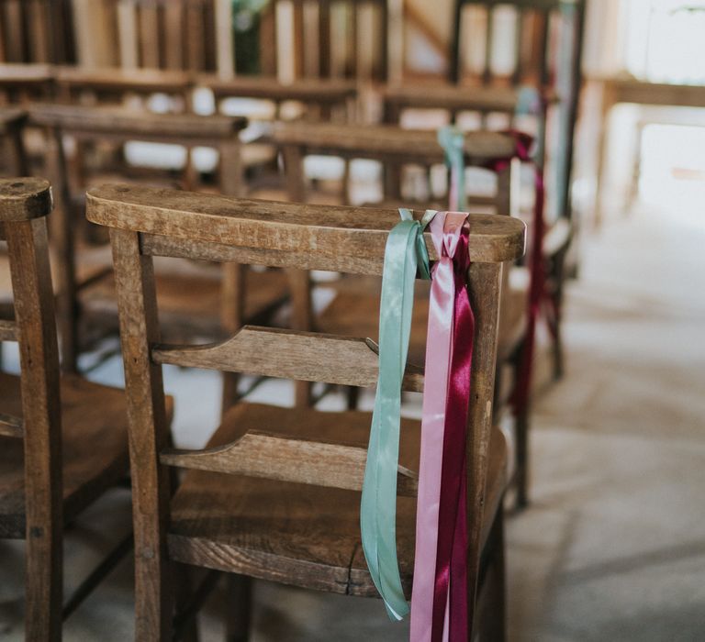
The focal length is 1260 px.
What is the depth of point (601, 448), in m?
2.46
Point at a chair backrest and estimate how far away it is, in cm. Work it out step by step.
Position in the image: (271, 347)
Edge pixels: (120, 328), (495, 336)
Apparent size = √((495 − 120)² + (336 − 328)²) = 375 px
True size ≈ 36.4 cm
Depth = focal length × true size ÷ apparent size = 1260 × 36.4 ÷ 375 = 122.3 cm
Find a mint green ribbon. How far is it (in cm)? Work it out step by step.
Position in the image: (390, 409)
Edge pixels: (390, 618), (404, 211)
Apparent size = √((404 − 390)² + (618 − 211)²) = 407 px
True size ≈ 38.9 cm
Depth = focal length × true size ÷ apparent size = 1260 × 38.9 ÷ 407 = 120.4 cm
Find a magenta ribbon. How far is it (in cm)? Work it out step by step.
Position in the image: (534, 268)
Edge pixels: (526, 405), (529, 136)
Apparent size = √((529 − 526)² + (405 − 136)²) = 269 px
True size ≈ 45.7 cm
Depth = focal length × true size ÷ apparent size = 1260 × 45.7 ÷ 269 = 214.1 cm
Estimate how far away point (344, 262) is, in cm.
117.5
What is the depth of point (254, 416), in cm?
162.3
